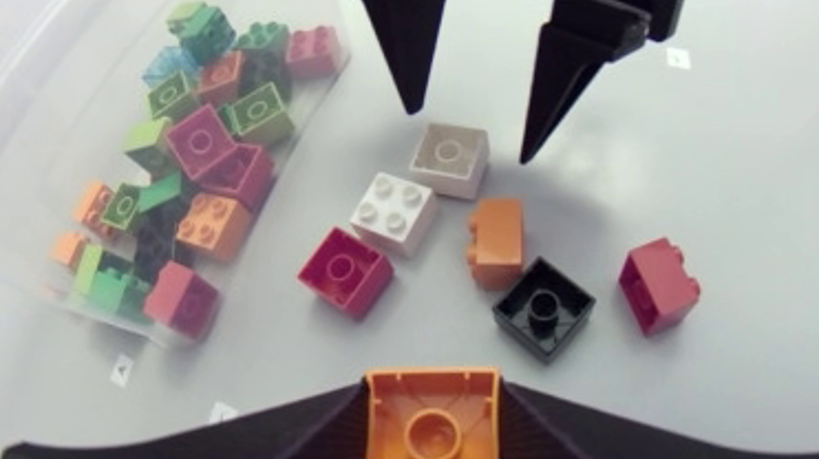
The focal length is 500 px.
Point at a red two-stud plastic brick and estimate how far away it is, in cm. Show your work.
Pixel: (347, 270)
Edge pixels: (316, 249), (378, 295)
Span in pixels = √((378 - 316)² + (295 - 249)²) = 77 px
Actual span ≈ 3.8 cm
Distance from the camera = focal length × actual span / span in pixels = 500 × 3.8 / 77 = 24.7 cm
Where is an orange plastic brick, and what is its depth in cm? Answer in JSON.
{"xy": [215, 226], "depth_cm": 23.9}
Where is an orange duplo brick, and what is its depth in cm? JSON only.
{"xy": [431, 457], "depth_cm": 10.6}
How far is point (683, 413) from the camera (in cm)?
19.3
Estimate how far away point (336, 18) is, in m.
0.288
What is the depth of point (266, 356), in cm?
24.2
